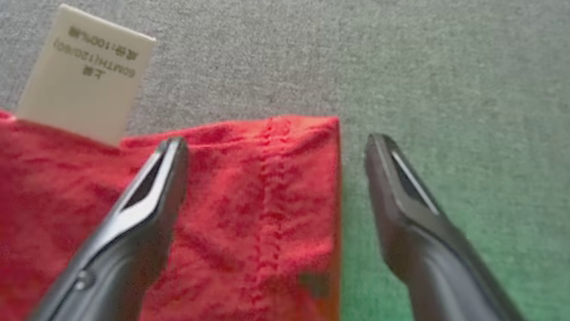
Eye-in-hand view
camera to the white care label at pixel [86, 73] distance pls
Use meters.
0.121 m from the camera.
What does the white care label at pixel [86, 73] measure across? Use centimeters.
2.9 cm, roughly.
